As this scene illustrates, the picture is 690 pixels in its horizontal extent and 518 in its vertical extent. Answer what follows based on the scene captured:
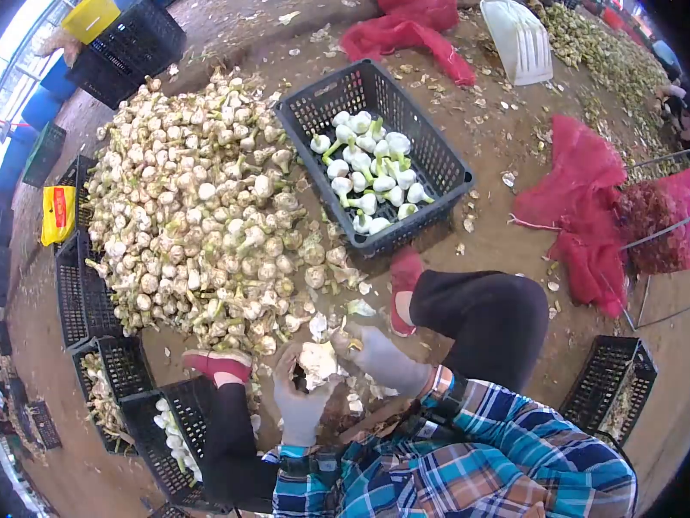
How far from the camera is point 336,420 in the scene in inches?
26.66

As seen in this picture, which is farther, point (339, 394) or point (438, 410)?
point (339, 394)

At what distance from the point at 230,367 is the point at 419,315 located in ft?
1.76

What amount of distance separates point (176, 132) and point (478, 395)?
3.345ft

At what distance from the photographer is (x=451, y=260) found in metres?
0.72

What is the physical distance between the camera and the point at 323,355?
1.128ft

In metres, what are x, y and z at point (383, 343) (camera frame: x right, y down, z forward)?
(0.057, 0.121, 0.364)

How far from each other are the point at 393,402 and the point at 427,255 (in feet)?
1.39

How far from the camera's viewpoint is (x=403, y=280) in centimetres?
65.7

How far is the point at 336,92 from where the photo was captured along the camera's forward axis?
2.081ft

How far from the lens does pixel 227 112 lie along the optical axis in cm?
79.1

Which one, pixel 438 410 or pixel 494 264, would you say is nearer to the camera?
pixel 438 410

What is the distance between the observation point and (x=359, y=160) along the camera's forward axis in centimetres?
69.3

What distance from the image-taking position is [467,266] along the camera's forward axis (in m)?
0.71

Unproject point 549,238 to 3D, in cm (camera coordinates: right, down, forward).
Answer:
(67.9, -7.1, 68.2)

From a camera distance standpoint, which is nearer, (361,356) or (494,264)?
(361,356)

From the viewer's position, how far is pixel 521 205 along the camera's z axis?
0.71m

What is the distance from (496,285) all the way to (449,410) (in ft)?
0.62

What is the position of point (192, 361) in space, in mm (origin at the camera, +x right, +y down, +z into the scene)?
(-523, 353, 757)

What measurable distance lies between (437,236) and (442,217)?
0.06 m

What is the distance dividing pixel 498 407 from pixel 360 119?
2.459ft
